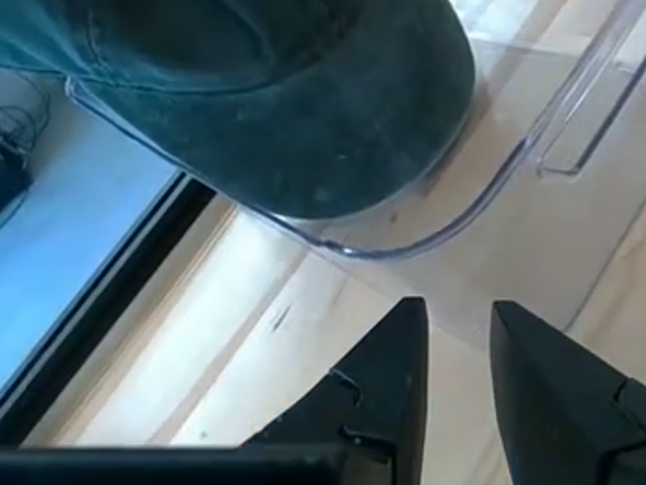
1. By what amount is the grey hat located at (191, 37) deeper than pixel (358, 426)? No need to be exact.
16 centimetres more distance.
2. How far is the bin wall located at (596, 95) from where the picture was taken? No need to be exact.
Approximately 17 centimetres.
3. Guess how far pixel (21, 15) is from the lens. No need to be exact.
Close to 22 centimetres.
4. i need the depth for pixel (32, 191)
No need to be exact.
That's 266 centimetres.
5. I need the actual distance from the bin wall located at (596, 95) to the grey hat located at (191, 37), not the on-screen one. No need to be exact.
approx 14 centimetres
